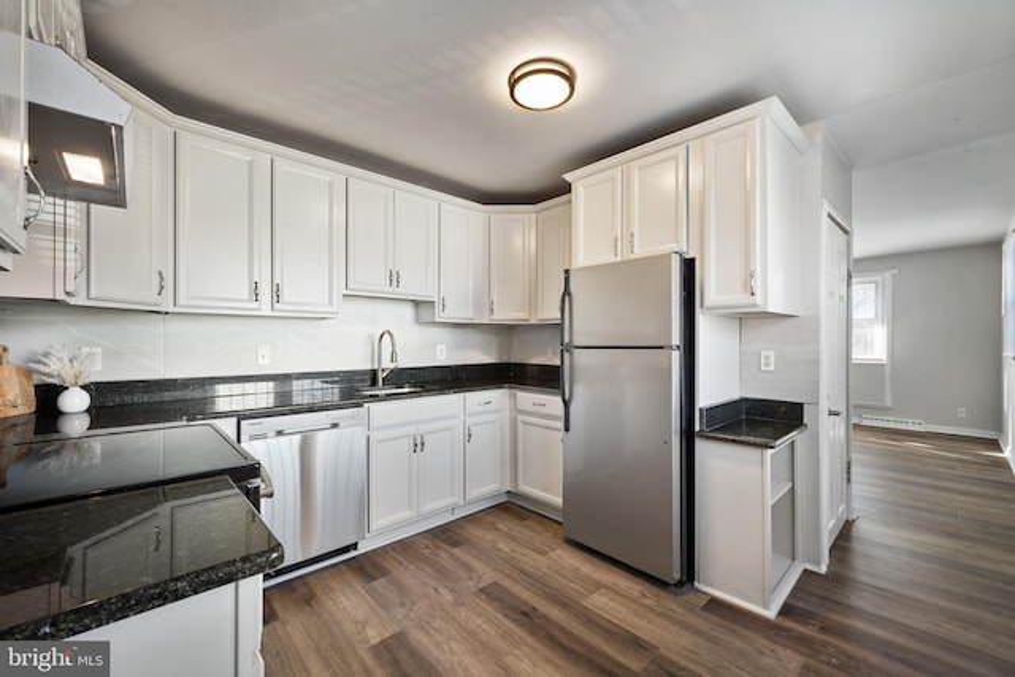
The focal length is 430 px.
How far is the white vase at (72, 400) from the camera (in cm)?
193.2
